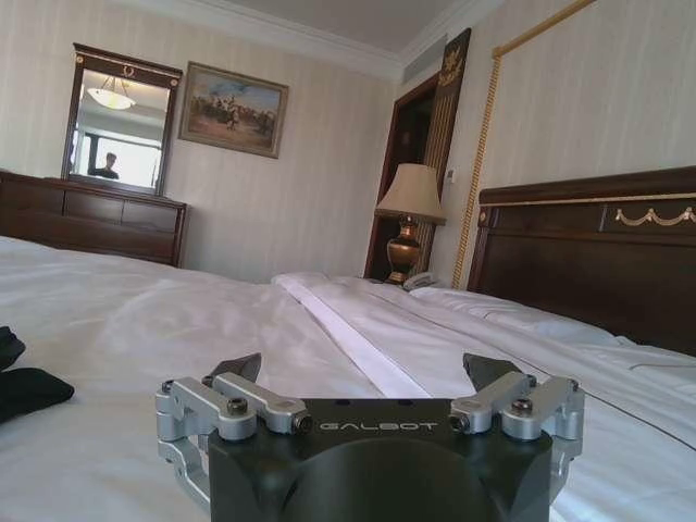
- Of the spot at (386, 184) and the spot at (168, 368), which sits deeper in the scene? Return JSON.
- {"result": "spot at (386, 184)"}
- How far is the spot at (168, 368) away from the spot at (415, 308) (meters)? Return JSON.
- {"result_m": 0.61}
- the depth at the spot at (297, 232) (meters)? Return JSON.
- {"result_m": 3.64}
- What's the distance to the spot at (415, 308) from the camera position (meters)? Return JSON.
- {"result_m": 1.03}
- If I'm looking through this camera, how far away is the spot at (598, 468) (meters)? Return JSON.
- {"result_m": 0.37}
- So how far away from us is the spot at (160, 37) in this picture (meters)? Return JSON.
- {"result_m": 3.20}
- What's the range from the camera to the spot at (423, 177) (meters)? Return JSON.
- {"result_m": 2.44}
